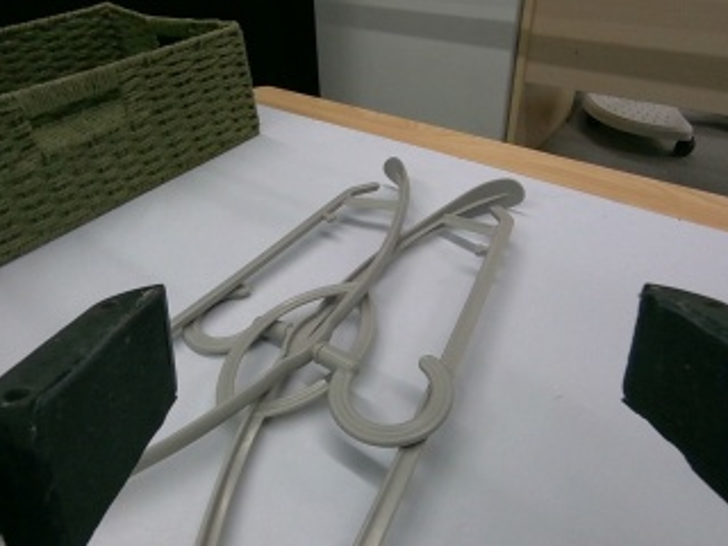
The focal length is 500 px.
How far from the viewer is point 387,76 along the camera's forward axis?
1662 millimetres

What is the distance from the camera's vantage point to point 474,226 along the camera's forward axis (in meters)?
0.390

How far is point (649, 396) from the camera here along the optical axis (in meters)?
0.089

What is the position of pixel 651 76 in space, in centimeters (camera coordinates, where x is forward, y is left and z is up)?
(124.6, -72.2, 49.4)

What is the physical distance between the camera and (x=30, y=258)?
0.407 metres

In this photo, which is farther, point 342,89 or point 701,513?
point 342,89

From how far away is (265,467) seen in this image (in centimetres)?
25.2

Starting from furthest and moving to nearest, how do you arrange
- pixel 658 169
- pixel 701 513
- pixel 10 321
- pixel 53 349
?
1. pixel 658 169
2. pixel 10 321
3. pixel 701 513
4. pixel 53 349

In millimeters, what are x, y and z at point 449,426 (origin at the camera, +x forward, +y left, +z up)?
(265, -46, -82)

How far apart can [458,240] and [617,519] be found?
0.221 metres

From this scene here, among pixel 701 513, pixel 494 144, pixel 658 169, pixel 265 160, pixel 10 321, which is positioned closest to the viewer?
pixel 701 513

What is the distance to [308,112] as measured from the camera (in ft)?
2.113

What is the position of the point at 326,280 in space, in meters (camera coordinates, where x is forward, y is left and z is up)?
(0.364, 0.028, -0.006)

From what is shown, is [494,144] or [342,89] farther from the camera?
[342,89]

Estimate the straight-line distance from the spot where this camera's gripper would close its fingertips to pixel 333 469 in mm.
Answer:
167

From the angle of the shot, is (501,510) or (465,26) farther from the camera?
(465,26)

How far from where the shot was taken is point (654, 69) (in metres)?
1.236

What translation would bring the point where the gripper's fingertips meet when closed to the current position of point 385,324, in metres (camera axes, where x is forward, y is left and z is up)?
(0.215, -0.008, -0.027)

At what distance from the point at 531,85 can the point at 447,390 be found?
146.8 cm

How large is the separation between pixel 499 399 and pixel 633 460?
7.0cm

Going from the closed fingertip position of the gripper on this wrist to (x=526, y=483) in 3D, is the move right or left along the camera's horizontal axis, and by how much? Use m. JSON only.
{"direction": "right", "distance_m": 0.072}

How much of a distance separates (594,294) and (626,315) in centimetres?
2.4

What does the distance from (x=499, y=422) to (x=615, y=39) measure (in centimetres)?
131.7

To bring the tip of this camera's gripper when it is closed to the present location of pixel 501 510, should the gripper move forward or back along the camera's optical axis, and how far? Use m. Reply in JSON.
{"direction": "forward", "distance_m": 0.117}

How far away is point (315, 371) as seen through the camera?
29.8cm

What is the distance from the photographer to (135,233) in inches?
16.80

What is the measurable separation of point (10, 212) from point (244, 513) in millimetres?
321
